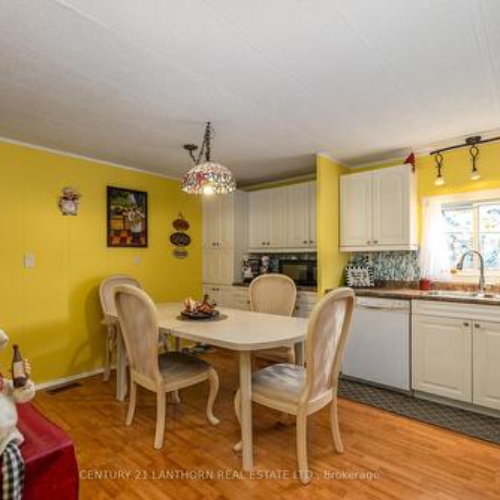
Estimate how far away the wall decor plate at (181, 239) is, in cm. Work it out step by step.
Edges: (169, 239), (191, 239)
True span ≈ 28.0 cm
Span in the image = 191 - 169 = 22 px
Focal length ≈ 350 px
Distance = focal length · true span / span in the image = 350 · 28.0 / 22 = 445.5 cm
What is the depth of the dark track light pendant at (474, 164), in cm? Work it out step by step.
Edges: (473, 145), (474, 180)
True span ≈ 31.2 cm
Span in the image = √((474 - 473)² + (180 - 145)²) = 35 px
Distance = focal length · true span / span in the image = 350 · 31.2 / 35 = 312.0 cm
